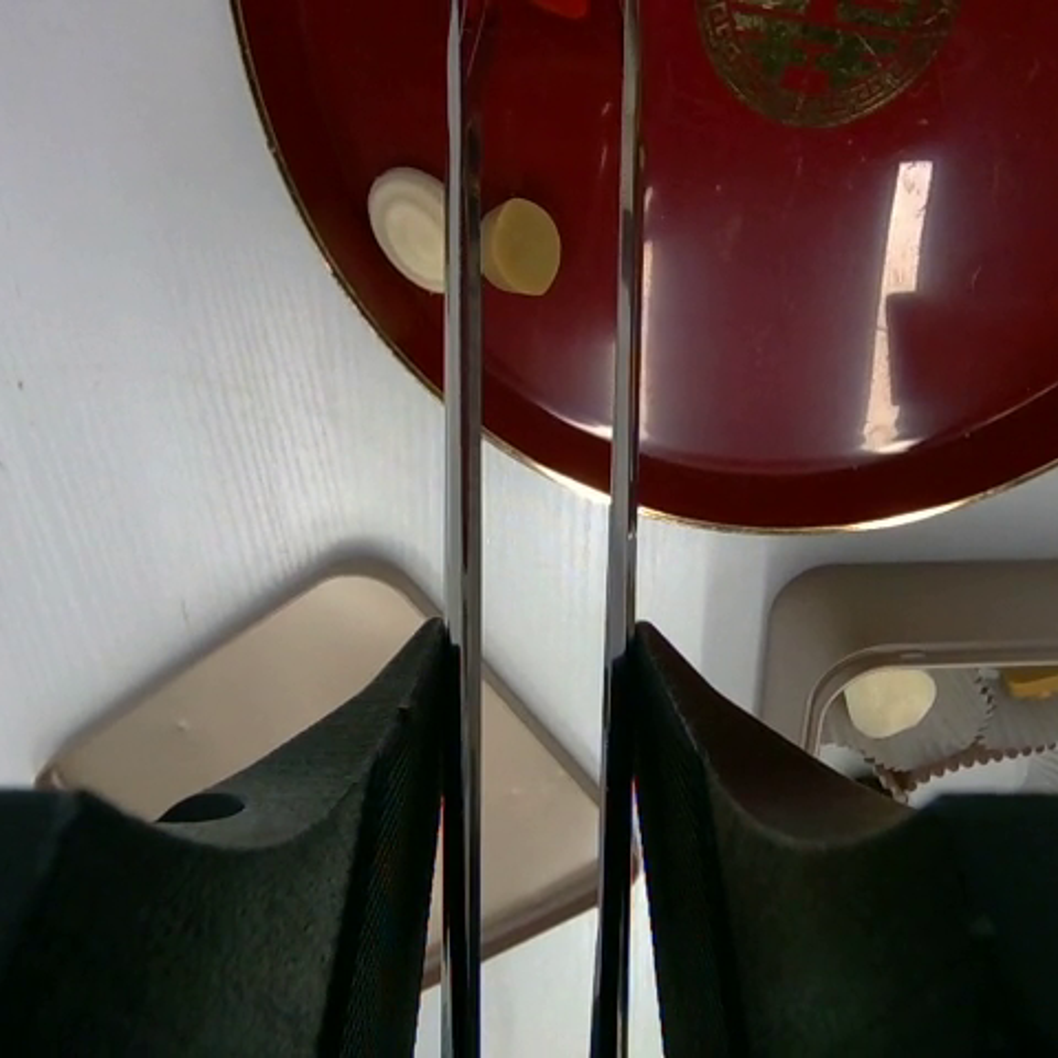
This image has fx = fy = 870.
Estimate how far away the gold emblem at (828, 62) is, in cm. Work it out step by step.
Real size ~ 5.8 cm
Edge pixels: (713, 62), (929, 62)
Size in pixels = 929 - 713 = 216 px
Depth = focal length * real size / size in pixels = 870 * 5.8 / 216 = 23.4 cm
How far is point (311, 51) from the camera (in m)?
0.227
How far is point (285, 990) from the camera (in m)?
0.057
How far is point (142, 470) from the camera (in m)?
0.290
